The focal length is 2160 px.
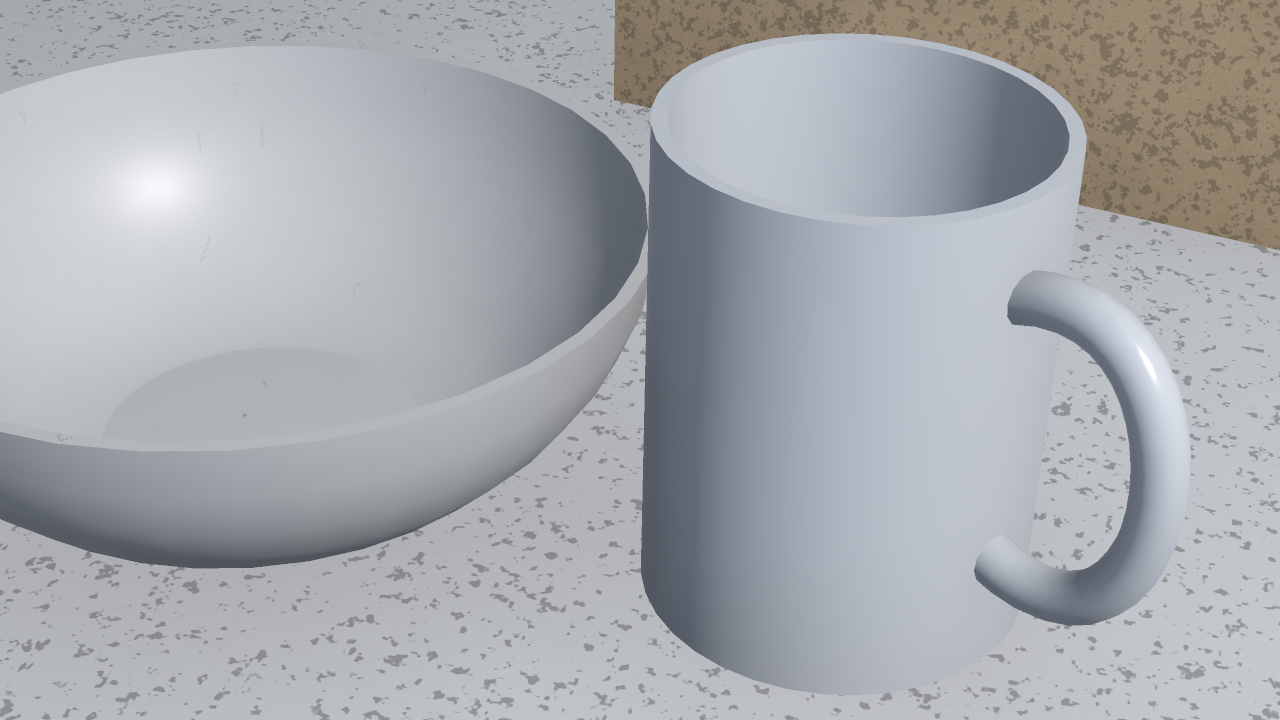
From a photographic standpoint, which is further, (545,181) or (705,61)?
(545,181)

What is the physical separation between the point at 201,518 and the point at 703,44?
26.6 centimetres

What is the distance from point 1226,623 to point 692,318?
0.429 feet

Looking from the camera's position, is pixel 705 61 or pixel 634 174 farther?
pixel 634 174

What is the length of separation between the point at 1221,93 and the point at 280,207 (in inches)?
9.28

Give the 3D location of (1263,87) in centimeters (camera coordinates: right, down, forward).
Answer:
(15.5, -6.8, 53.6)

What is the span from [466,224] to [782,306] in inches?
6.21

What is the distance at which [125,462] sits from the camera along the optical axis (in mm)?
371

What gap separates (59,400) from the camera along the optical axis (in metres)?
0.476

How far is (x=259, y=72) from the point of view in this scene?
514 millimetres

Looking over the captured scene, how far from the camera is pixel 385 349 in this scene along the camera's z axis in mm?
498

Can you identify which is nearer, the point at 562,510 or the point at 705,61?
the point at 705,61

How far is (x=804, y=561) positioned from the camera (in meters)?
0.391

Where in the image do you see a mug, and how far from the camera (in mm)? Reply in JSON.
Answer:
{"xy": [875, 364], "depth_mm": 367}

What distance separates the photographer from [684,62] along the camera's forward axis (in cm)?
60.8

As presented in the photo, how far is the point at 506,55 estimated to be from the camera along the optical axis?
64.9 centimetres

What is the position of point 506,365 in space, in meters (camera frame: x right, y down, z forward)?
(-0.030, 0.001, 0.481)

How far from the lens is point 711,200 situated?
364 millimetres
